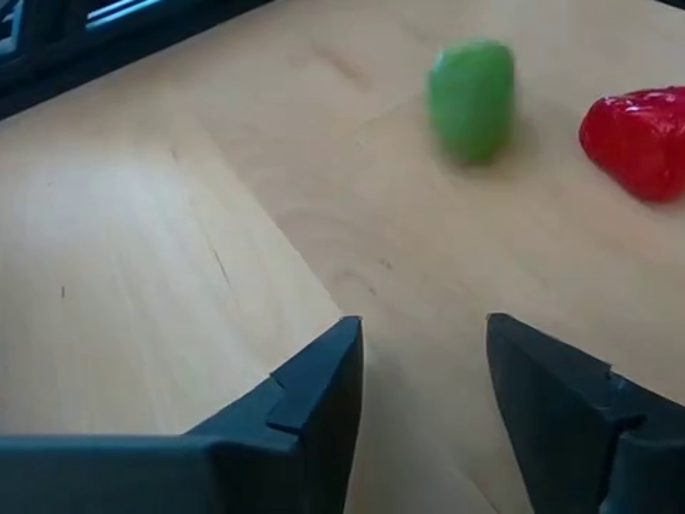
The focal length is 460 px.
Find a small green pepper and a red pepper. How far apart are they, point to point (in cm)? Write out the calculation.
Small green pepper: pixel (470, 77), depth ≈ 13.6 cm
Red pepper: pixel (654, 130), depth ≈ 12.1 cm
Gap in the image plane ≈ 5.0 cm
Depth gap = 13.6 - 12.1 = 1.5 cm
Straight-line distance = sqrt(gap in the image plane^2 + depth gap^2) = sqrt(5.0^2 + 1.5^2) = 5.2 cm
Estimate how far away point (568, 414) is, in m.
0.069
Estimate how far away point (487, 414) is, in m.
0.104
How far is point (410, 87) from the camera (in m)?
0.183
